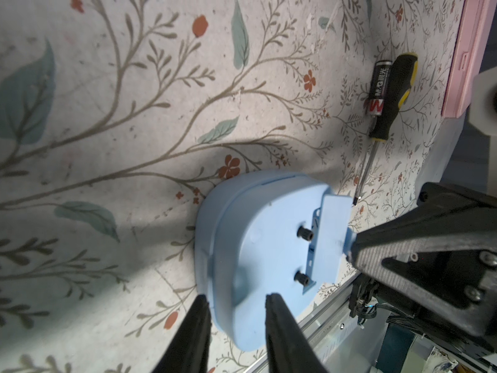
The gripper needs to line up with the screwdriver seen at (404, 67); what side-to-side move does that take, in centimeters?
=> 16.5 centimetres right, approximately.
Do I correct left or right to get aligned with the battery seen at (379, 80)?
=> The answer is right.
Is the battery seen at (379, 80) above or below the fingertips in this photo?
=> The battery seen at (379, 80) appears above the fingertips in the photo.
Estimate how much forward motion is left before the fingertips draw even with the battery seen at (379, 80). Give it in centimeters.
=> About 15.9 centimetres, forward only.
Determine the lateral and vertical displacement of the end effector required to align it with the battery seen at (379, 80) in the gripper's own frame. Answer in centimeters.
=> It's 13.9 centimetres right and 8.2 centimetres up in the gripper's frame.
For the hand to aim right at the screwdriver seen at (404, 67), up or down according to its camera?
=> Up, in the camera frame.
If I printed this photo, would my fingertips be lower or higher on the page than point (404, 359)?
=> The fingertips are higher in the photo.
